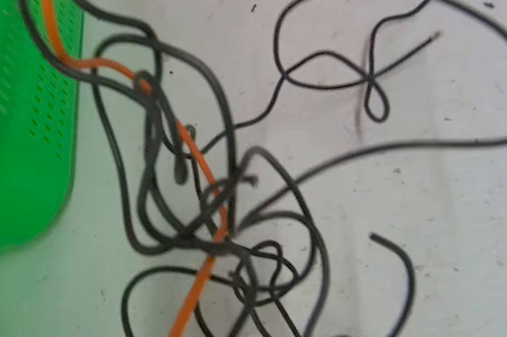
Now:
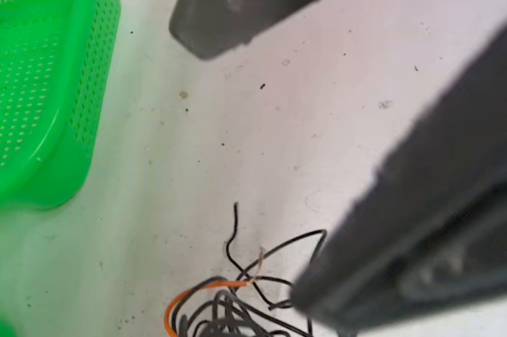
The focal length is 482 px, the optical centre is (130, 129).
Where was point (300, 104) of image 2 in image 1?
[306, 8]
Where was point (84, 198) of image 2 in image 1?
[72, 218]
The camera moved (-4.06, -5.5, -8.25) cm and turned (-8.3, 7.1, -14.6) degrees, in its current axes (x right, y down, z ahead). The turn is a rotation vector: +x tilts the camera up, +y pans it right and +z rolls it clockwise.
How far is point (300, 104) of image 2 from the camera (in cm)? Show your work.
Same point in image 1: (306, 8)
Lens distortion: small, but non-square pixels can throw off triangulation
Depth ≈ 32.3 cm
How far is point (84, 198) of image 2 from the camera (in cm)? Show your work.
Same point in image 1: (72, 218)
Lens distortion: small, but non-square pixels can throw off triangulation
Depth ≈ 36.7 cm
